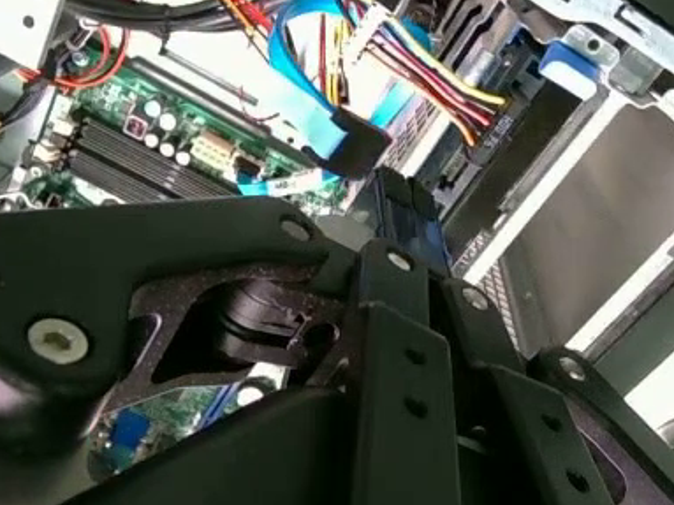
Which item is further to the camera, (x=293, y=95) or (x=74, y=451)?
(x=293, y=95)

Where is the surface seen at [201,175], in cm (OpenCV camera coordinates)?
(-7.2, -4.1, 37.3)

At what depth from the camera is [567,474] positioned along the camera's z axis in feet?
0.28

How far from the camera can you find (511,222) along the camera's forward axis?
0.753ft

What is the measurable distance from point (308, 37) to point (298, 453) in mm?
240

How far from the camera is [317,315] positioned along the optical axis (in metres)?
0.12

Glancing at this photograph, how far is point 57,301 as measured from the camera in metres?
0.08

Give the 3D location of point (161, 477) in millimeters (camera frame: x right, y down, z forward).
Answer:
(-17, 22, 69)

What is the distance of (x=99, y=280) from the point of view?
0.08m

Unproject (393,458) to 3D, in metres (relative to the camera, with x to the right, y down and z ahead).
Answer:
(0.006, 0.022, 0.074)

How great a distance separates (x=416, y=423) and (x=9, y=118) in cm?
33.9

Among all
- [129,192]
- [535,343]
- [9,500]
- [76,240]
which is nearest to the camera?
[9,500]

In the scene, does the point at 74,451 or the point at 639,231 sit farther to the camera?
the point at 639,231

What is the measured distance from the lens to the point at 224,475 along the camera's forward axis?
0.07 meters

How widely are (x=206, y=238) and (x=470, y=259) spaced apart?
0.15 meters

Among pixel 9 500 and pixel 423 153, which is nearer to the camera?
pixel 9 500

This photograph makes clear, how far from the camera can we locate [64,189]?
1.279ft

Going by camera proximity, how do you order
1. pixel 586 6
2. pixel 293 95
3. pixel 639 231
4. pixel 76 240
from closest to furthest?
pixel 76 240 < pixel 293 95 < pixel 586 6 < pixel 639 231

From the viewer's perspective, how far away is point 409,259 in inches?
5.17

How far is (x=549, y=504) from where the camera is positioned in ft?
0.26

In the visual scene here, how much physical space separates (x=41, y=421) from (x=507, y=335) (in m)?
0.08

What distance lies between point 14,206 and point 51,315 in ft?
1.11
